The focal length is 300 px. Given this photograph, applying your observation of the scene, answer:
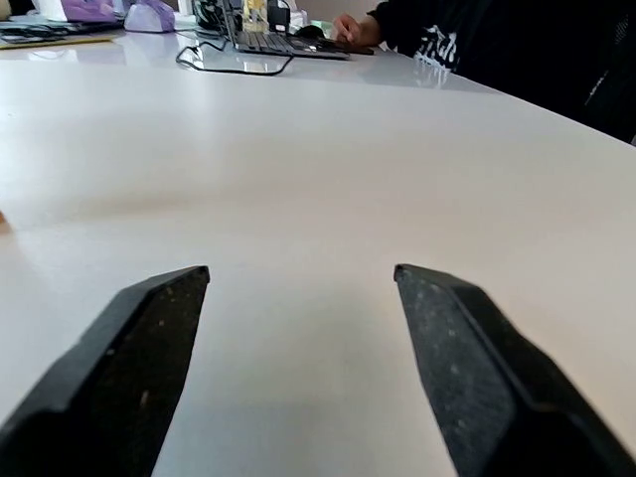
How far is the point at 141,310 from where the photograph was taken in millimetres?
66

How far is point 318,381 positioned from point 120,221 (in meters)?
0.143

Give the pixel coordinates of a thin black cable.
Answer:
[236,72]

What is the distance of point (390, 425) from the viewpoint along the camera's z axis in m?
0.098

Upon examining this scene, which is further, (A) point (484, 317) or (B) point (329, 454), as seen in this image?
(B) point (329, 454)

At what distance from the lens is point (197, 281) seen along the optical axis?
3.66 inches

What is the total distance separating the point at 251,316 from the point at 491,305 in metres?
0.088

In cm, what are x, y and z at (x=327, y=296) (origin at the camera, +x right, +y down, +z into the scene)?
(0.6, 1.8, 13.5)

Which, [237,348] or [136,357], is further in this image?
[237,348]

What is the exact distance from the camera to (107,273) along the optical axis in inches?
5.49

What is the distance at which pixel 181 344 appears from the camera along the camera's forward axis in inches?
3.25

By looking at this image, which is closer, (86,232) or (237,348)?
(237,348)

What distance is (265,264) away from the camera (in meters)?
0.151

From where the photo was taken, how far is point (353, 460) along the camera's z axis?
90mm

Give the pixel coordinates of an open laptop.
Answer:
[269, 41]

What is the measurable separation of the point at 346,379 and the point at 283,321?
1.31 inches

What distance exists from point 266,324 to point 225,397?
31 mm

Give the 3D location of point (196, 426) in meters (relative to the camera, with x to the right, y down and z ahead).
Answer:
(-0.035, 0.051, 0.091)

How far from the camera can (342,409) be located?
0.330ft
